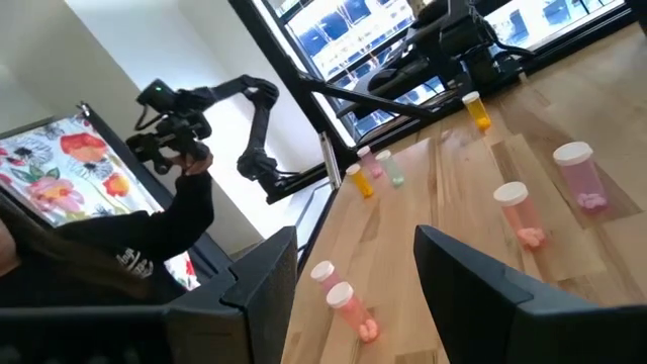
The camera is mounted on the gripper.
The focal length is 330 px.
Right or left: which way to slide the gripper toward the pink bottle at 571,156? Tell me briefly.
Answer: Should be right.
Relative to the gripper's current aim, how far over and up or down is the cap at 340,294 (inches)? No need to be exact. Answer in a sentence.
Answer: Jog 0 inches left and 6 inches down.
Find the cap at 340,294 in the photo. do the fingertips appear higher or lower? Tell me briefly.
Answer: The fingertips are higher in the photo.
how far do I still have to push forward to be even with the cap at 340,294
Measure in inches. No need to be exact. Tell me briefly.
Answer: Approximately 6 inches.
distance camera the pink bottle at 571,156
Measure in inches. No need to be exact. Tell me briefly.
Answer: About 11 inches.
